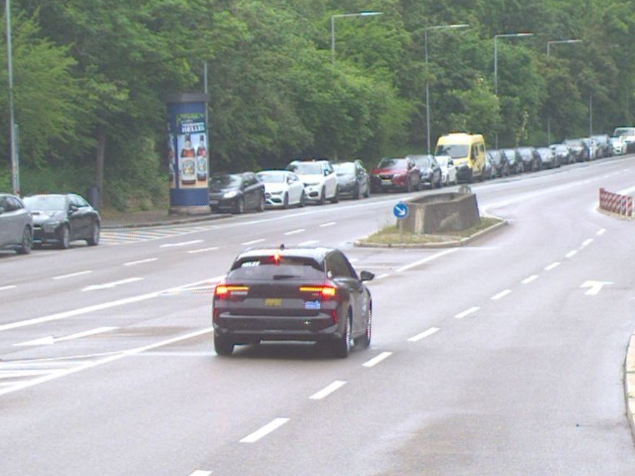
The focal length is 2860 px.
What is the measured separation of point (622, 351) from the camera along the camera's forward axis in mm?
40326

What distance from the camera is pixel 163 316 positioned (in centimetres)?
4721

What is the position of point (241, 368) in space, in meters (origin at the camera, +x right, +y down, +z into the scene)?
(-0.93, 1.59, 34.88)

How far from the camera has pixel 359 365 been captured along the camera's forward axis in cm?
3649

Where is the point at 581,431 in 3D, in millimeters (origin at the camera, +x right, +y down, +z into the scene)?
(2429, 1763, 26260)

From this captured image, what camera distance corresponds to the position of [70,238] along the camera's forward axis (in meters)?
74.0

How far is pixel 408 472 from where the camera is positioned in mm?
21888

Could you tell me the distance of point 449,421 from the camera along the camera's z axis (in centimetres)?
2723

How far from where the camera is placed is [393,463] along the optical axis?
22313 millimetres

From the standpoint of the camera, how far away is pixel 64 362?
3597cm

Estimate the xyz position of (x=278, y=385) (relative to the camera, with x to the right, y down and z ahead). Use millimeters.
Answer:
(-438, 1642, 32037)

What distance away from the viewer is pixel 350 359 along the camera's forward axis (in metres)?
36.0
